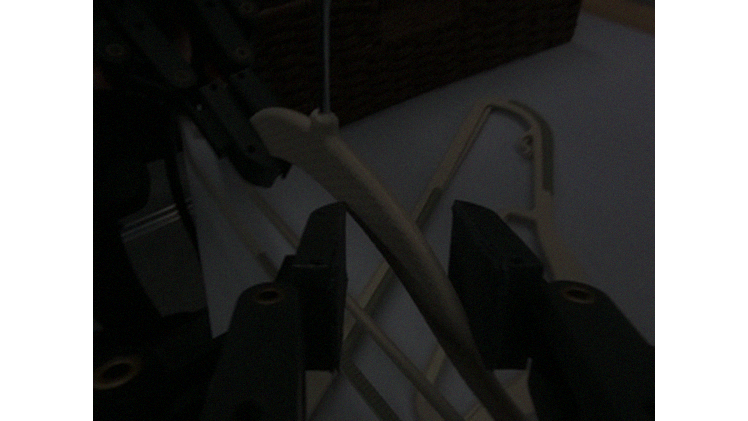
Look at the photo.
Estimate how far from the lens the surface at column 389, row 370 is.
Around 212 mm.
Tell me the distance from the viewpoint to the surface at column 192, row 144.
I'd estimate 405 mm.
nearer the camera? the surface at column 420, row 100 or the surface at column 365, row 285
The surface at column 365, row 285 is nearer the lens.
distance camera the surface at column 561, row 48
Roughly 420 mm from the viewpoint.
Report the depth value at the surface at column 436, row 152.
I'd estimate 335 mm.
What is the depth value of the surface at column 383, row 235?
It's 118 mm away.
